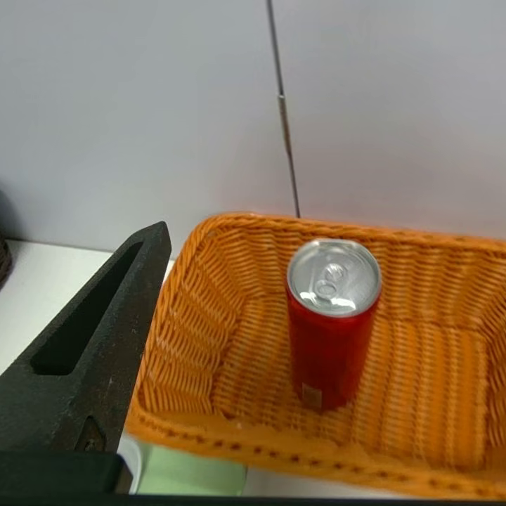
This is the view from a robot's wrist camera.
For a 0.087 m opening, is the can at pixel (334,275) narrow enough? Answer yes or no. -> yes
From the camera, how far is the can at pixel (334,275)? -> About 26.7 cm from the camera.
